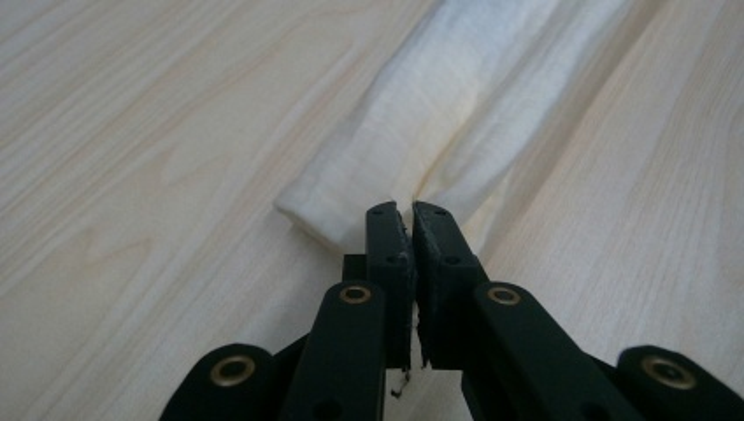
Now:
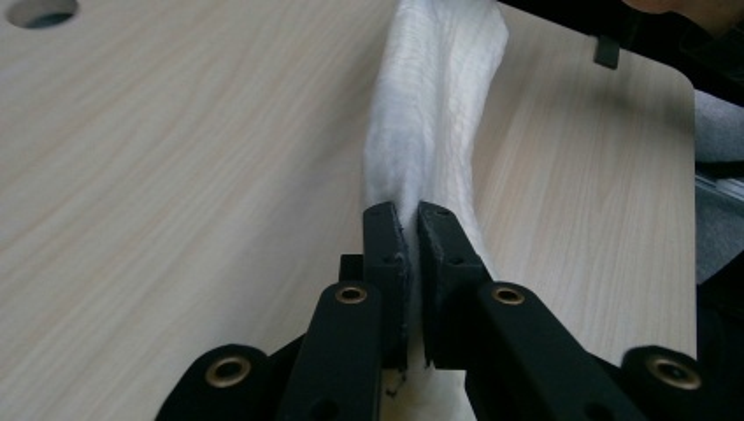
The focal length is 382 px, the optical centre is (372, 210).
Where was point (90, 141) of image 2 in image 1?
out of view
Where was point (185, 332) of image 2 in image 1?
[212, 106]
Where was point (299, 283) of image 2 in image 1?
[354, 64]
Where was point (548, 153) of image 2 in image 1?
out of view
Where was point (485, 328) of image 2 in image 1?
on the gripper
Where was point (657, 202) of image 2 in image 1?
out of view
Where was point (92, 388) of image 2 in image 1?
[108, 151]
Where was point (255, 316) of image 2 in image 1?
[295, 96]
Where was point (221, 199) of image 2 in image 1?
out of view
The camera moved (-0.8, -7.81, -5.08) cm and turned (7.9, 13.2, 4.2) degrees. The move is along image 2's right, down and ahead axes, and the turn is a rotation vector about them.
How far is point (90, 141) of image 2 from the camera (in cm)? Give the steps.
In image 1: out of view, so can't triangulate
Depth by eye ≈ 24.3 cm
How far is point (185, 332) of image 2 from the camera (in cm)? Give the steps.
In image 1: (212, 106)
Lens distortion: small
With the camera's turn undone = (212, 106) rotated by (-7.9, -13.2, -4.2) degrees = (95, 167)
Shift in y = 167 - 332 = -165 px
Pixels from centre = 167 - 210 = -43 px
Depth = (focal length * move down - pixels from centre * move ahead) / shift = (382 * (-7.81) - (-43) * (-5.08)) / (-165) = (-2983.42 - 218.44) / (-165) = -3201.86 / (-165) = 19.4 cm
